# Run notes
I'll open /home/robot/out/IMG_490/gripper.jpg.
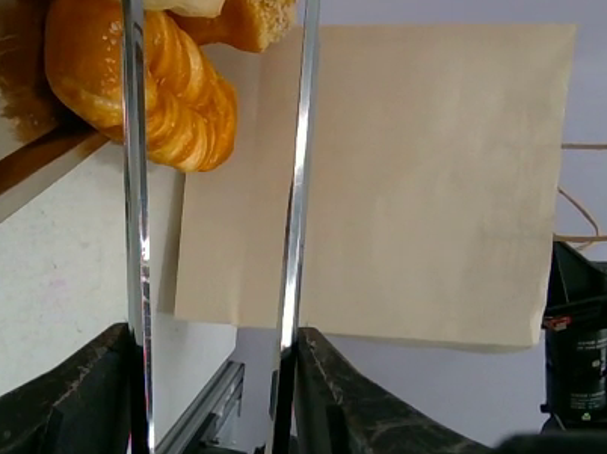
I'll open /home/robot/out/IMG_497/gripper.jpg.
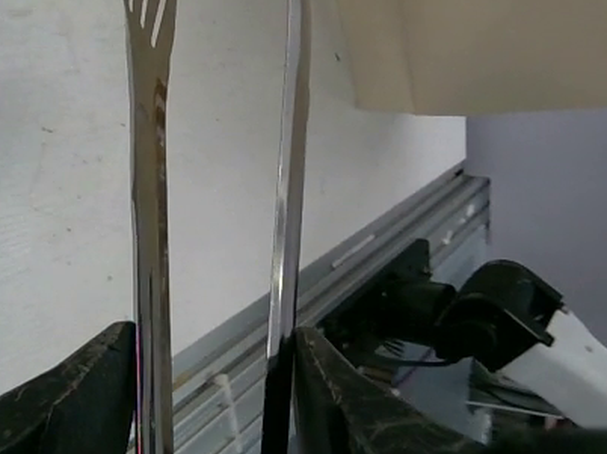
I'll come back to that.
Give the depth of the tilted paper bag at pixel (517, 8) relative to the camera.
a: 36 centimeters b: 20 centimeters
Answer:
a
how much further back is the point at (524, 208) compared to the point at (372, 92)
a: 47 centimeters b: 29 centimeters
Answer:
b
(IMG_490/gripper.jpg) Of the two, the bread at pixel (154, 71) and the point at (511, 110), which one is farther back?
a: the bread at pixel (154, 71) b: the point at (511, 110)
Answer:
b
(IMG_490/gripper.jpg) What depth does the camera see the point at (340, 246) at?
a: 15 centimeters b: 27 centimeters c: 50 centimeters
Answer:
c
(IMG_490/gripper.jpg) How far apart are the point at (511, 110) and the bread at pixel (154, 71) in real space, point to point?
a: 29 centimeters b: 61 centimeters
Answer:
a
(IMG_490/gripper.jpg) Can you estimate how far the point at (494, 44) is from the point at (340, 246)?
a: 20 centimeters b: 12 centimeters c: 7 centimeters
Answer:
a
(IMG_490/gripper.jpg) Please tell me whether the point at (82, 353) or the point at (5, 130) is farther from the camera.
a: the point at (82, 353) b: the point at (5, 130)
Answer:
b
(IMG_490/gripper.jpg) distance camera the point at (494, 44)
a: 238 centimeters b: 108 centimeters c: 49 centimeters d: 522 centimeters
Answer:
c
